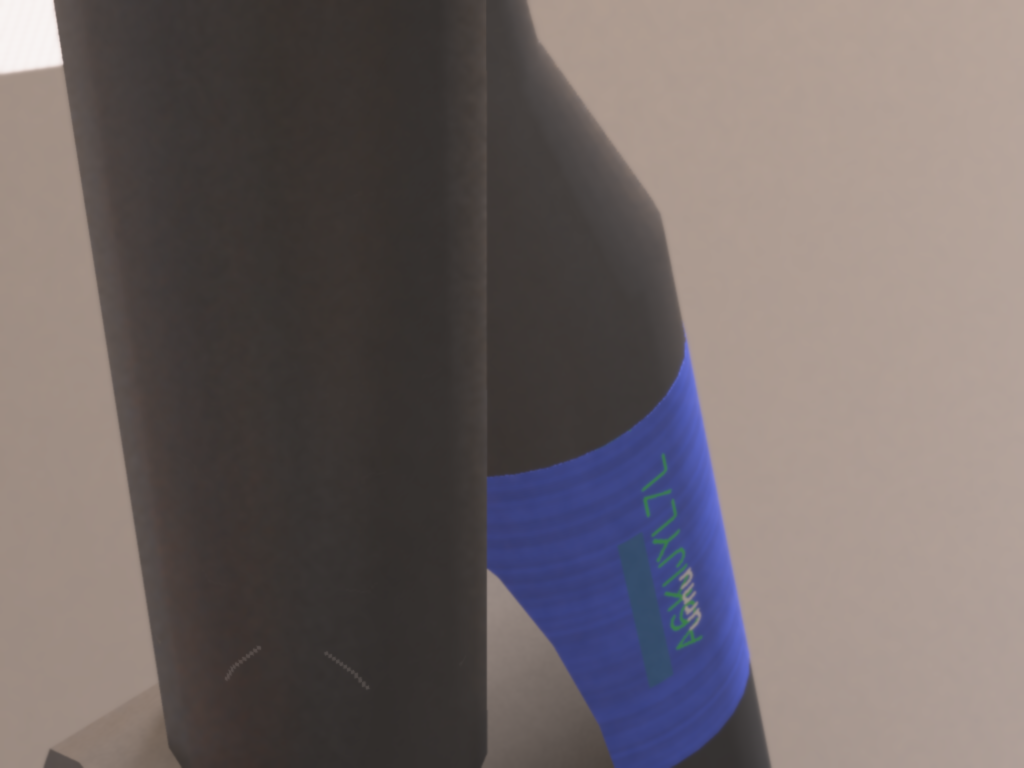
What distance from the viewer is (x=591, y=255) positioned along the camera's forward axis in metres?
0.524

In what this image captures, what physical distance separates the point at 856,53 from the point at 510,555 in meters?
0.317

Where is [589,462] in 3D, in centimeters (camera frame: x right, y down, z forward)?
(1.3, 1.3, 53.8)

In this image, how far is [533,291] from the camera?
0.520 metres

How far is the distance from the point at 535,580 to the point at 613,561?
14 millimetres

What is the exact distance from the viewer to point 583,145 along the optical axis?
524 mm

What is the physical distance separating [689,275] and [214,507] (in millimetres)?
410

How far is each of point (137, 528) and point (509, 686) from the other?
0.236 feet

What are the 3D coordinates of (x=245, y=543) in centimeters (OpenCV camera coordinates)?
(-3.1, 1.8, 37.1)

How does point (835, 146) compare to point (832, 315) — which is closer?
point (832, 315)

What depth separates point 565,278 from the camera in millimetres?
521

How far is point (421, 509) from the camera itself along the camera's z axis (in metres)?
0.374

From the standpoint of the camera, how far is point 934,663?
0.648 m

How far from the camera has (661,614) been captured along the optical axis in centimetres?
56.4

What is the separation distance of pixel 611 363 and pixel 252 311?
0.200 meters

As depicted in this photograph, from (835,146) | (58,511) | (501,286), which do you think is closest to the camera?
(501,286)

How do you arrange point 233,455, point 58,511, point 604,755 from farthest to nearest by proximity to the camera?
point 58,511, point 604,755, point 233,455

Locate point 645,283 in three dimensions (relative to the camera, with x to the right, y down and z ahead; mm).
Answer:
(22, -17, 532)

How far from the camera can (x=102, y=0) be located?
1.006ft

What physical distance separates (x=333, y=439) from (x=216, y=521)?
22 mm

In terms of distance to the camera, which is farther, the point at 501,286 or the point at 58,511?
the point at 58,511

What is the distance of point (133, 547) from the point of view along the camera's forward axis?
0.727 meters

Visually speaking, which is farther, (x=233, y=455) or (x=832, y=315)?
(x=832, y=315)
